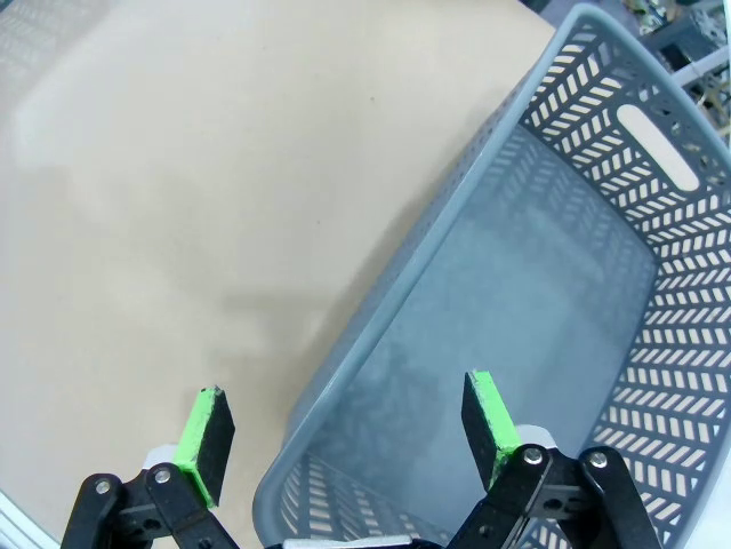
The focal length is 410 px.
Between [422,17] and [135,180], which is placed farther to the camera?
[422,17]

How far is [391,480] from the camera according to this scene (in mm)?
242

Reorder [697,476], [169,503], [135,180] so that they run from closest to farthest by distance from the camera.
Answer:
1. [169,503]
2. [697,476]
3. [135,180]

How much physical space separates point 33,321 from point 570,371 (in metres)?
0.376

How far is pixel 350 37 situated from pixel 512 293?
22.2 cm

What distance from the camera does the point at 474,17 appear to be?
11.84 inches

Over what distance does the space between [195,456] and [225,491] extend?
0.159 metres

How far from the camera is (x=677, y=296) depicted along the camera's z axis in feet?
0.877

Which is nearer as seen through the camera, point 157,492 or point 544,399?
point 157,492

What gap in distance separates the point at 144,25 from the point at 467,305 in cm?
32.0

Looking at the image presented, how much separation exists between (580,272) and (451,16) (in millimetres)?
236

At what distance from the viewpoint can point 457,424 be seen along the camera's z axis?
0.254 metres

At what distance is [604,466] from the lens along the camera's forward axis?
0.083 metres

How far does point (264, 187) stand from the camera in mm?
250

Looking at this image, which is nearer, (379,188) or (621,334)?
(379,188)

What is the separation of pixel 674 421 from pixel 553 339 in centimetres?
10.9

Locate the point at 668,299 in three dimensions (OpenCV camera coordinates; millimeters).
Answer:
(248, 11, 276)

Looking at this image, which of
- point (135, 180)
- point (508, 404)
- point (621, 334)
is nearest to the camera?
point (135, 180)

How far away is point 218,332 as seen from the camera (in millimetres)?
236

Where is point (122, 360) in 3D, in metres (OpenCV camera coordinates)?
(-0.149, 0.046, 0.221)

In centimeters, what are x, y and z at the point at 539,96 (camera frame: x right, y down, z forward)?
(12.3, -13.3, 25.4)

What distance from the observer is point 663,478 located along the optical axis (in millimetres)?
189

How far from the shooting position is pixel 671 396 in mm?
224
